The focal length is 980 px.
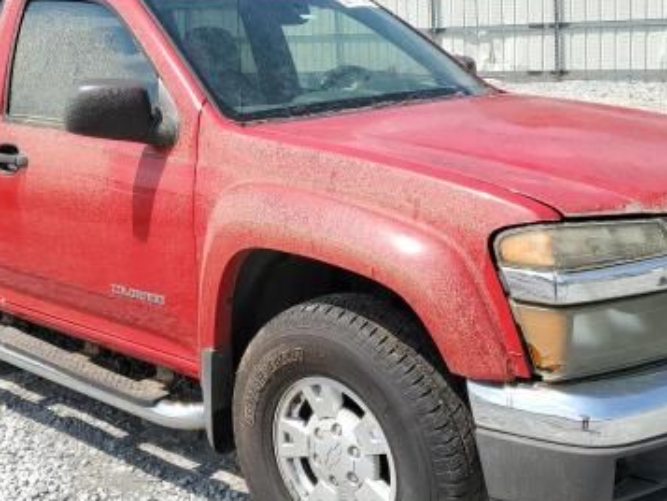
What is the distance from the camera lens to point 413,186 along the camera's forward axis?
2.67 m

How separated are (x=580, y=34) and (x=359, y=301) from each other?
19.1 m

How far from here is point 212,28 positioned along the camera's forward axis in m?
3.65

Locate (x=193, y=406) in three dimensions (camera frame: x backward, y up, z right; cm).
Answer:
(-342, -53, -48)

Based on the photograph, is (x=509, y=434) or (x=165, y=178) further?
(x=165, y=178)

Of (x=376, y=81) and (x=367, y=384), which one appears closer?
(x=367, y=384)

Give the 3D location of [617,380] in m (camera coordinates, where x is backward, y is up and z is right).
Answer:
(-2.55, -0.33, 0.72)

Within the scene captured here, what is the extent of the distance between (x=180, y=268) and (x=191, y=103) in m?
0.55

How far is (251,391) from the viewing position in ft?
10.0

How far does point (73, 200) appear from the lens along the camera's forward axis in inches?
142

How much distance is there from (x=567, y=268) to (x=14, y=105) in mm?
2526

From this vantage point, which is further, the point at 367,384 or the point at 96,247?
the point at 96,247

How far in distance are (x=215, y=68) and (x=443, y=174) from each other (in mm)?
1154

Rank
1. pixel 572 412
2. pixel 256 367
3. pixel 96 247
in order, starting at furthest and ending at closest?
pixel 96 247 → pixel 256 367 → pixel 572 412

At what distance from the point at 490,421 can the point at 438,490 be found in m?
0.26

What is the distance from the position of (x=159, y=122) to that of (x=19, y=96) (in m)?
1.00

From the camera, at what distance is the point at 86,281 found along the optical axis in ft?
12.0

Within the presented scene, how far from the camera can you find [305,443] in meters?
3.00

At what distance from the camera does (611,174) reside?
2.71 metres

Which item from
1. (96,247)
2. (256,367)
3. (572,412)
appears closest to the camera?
(572,412)

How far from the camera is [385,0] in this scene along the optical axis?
24071 millimetres

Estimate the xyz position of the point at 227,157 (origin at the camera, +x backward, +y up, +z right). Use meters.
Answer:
(-3.13, 0.30, -0.34)

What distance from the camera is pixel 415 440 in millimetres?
2651
